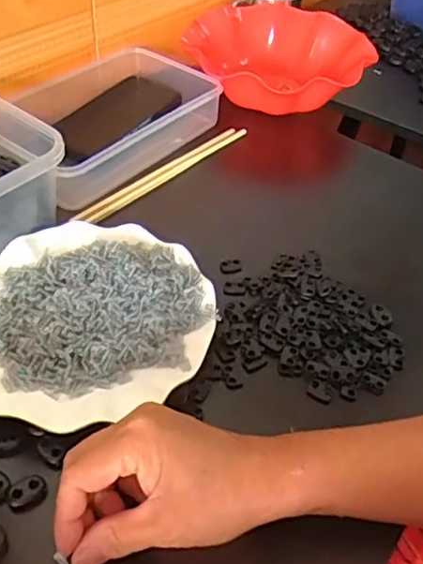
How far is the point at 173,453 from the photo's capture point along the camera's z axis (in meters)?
0.32

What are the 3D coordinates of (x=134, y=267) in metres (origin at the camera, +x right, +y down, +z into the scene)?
(-0.059, -0.012, 0.459)

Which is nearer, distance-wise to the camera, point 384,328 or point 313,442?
point 313,442

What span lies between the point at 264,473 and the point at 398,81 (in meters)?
0.62

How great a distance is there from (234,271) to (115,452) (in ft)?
0.72

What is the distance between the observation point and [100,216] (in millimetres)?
562

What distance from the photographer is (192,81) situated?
2.216 ft

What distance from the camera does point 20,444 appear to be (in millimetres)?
390

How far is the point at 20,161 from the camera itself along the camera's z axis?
54.3cm

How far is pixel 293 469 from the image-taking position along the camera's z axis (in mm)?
329

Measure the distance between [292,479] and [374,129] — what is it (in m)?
0.51

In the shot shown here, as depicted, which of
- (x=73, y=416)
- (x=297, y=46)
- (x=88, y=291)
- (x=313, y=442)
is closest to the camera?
(x=313, y=442)

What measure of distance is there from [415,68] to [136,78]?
1.262ft

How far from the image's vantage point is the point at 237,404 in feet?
1.38

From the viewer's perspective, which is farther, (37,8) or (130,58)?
(130,58)

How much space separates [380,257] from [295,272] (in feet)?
0.31

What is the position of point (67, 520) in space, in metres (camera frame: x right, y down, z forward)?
(-0.075, 0.123, 0.329)

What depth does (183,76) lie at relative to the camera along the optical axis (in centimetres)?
68.0

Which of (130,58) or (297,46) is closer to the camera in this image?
(130,58)

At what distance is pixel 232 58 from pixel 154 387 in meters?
0.52

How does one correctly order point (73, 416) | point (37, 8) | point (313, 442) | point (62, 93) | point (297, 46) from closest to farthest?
point (313, 442) < point (73, 416) < point (37, 8) < point (62, 93) < point (297, 46)

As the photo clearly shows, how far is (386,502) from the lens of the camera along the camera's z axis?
1.108 feet

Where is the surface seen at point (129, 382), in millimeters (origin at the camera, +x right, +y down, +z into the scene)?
(-55, 67, 416)
